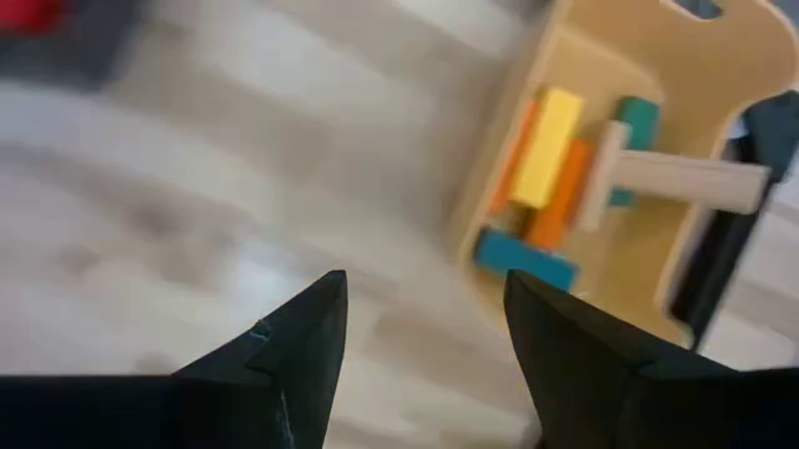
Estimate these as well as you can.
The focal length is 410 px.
Query: left shift needed to align gripper with the yellow block at column 562, row 104? Return a boolean.
Result: false
Query: Report the distance the yellow block at column 562, row 104 lies ahead of the fingertips along the gripper's heading. Report lengths in centimeters.
Result: 14.9cm
Query: The orange bar at column 547, row 230 — how far ahead of the fingertips along the approach axis? Report lengths in centimeters.
Result: 14.2cm
Query: whats the distance to the blue block at column 503, row 255 from the gripper fingers
Report lengths in centimeters.
Result: 14.9cm
